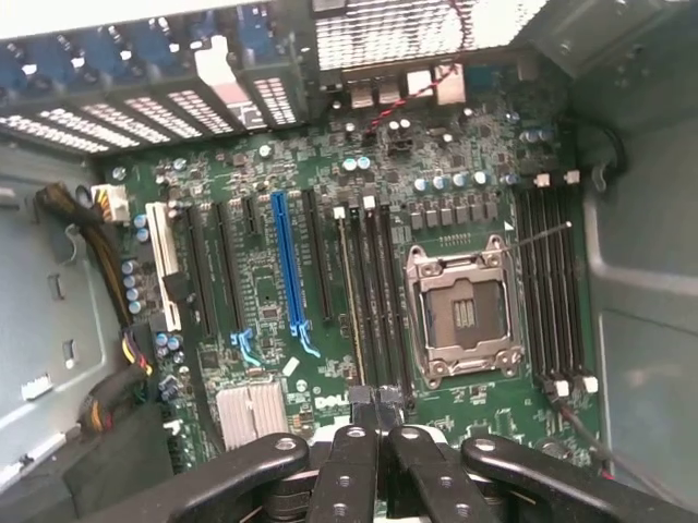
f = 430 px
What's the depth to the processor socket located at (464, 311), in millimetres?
302 millimetres.
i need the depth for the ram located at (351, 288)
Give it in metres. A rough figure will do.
0.30 metres.
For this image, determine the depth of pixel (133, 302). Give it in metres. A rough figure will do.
0.29 metres.
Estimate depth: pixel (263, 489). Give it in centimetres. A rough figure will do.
9 centimetres.
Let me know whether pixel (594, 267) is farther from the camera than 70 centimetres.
No.
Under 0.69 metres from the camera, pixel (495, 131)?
Yes.
